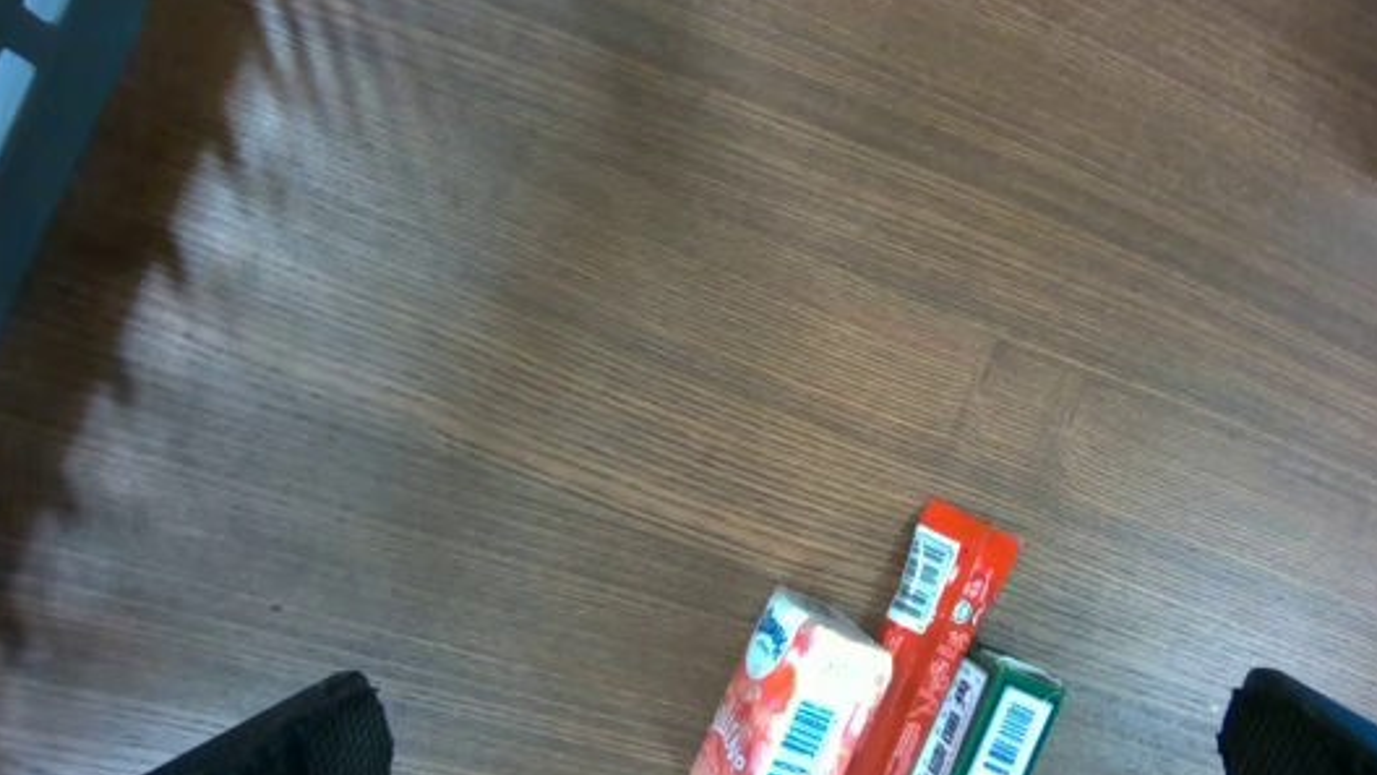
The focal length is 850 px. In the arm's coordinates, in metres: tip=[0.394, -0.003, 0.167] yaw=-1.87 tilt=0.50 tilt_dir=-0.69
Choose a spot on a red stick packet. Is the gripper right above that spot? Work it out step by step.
Red stick packet: pixel (961, 559)
Spot straight below the gripper: (692, 527)
Offset right in the image ≈ 0.088 m
Offset up in the image ≈ -0.011 m
Image right, in the arm's axes = (cos(yaw), sin(yaw)) = (cos(-1.87), sin(-1.87)) = (-0.295, -0.956)
Image up, in the arm's axes = (-sin(yaw), cos(yaw)) = (0.956, -0.295)
Move = offset right * image right + offset up * image up = 0.088 * (-0.295, -0.956) + (-0.011) * (0.956, -0.295) = (-0.036, -0.081) m
New position = tip + move = (0.394, -0.003) + (-0.036, -0.081) = (0.358, -0.084) m
Length of the move = sqrt((-0.036)^2 + (-0.081)^2) = 0.089 m
Lined up (within 0.02 m)? 0.089 >= 0.02, so no
